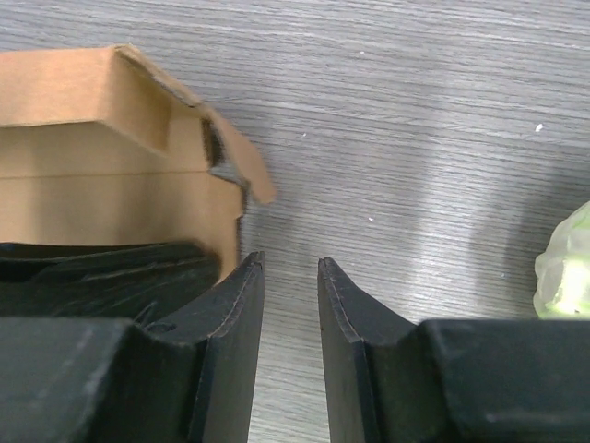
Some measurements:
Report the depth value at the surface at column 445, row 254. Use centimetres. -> 17.6 centimetres.
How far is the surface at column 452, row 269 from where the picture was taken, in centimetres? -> Roughly 17.6 centimetres.
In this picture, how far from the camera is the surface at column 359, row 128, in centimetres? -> Somewhere near 17.8 centimetres.
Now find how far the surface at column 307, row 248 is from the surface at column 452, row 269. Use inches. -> It's about 2.8 inches.
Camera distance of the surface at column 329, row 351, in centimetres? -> Around 9.6 centimetres.
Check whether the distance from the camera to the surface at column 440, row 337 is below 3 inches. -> yes
